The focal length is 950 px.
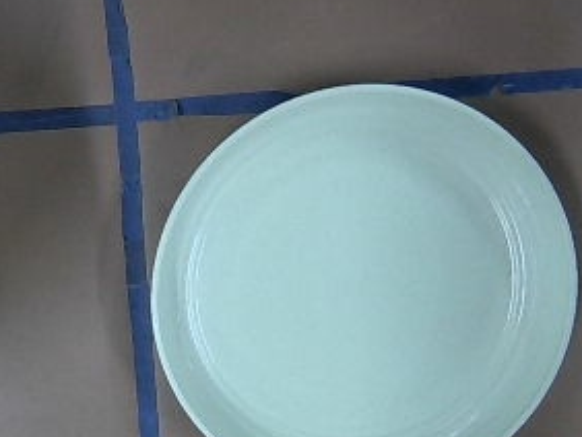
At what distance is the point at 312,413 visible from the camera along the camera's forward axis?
480mm

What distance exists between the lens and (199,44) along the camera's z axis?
45.6 cm

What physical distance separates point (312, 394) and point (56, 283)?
5.49 inches

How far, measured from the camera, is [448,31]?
47.0 centimetres

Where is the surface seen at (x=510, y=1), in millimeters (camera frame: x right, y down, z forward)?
(102, -102, 471)

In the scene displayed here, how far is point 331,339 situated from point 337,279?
0.030 m

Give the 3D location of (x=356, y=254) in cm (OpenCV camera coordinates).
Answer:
(3.1, 1.8, 47.3)

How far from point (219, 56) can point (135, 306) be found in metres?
0.129

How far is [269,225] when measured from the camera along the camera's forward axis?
46.3 centimetres

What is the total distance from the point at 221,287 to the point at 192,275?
16mm

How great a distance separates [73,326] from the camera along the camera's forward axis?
0.468 meters

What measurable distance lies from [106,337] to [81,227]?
0.187 feet

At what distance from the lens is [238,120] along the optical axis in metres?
0.464

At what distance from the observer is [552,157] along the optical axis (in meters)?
0.485

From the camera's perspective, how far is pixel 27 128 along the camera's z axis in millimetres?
451

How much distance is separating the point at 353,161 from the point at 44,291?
0.164 meters

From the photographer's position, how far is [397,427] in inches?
19.16

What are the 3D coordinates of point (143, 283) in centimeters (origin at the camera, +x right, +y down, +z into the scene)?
(-7.3, 3.2, 46.9)
